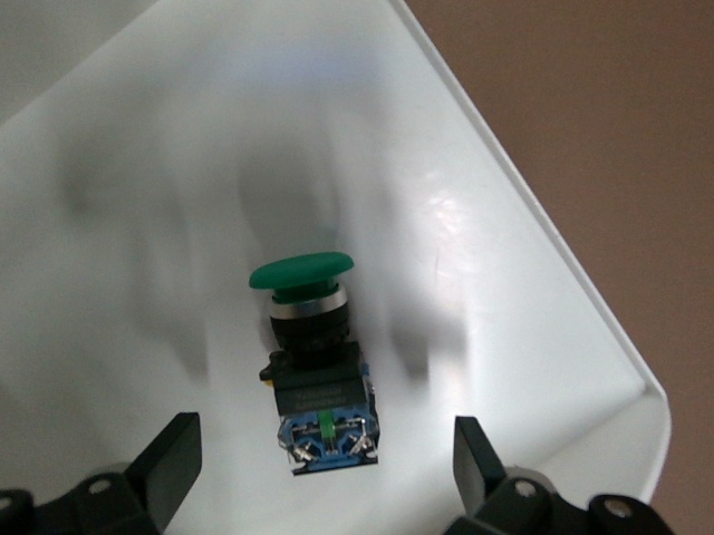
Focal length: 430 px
- which nearer the spot at pixel 661,299 or the green-capped button @ 304,334: The green-capped button @ 304,334
- the drawer floor @ 145,200 depth value: 19.7 centimeters
- the green-capped button @ 304,334–the drawer floor @ 145,200 distance: 10.2 centimeters
- the spot at pixel 239,307 depth (from camera): 20.2 centimeters
- depth of the spot at pixel 396,84: 19.2 centimeters
- depth of the spot at pixel 94,244: 19.9 centimeters
